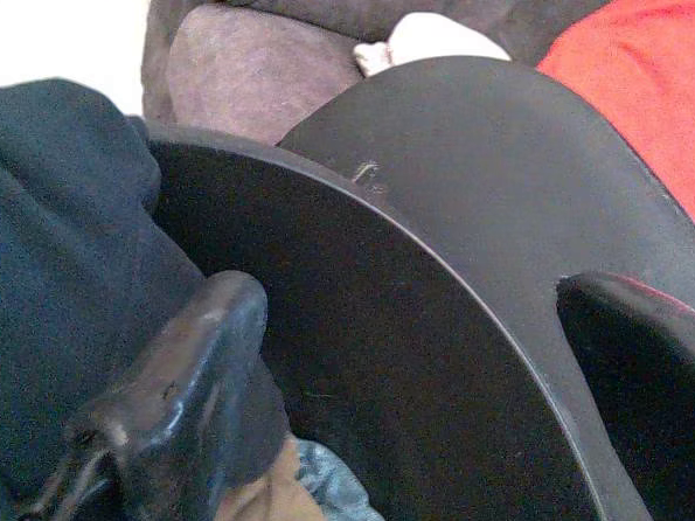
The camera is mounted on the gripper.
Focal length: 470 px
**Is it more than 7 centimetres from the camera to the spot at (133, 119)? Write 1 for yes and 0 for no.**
1

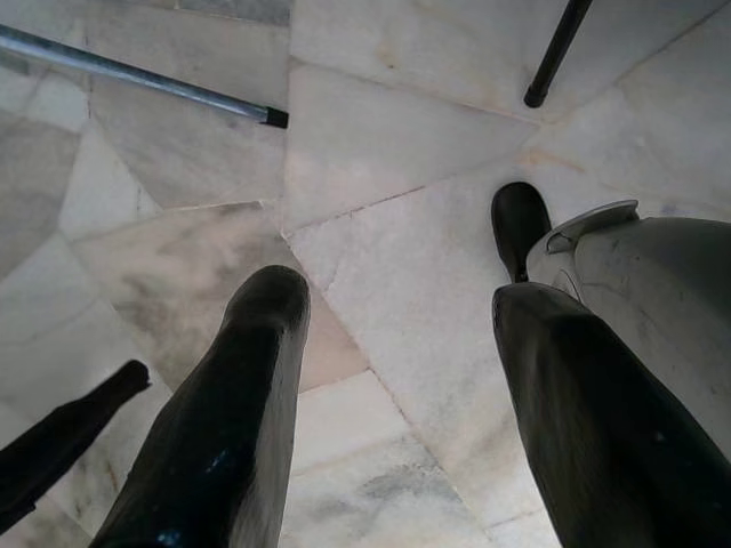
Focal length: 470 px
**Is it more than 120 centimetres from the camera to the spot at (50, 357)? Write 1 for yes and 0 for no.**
0

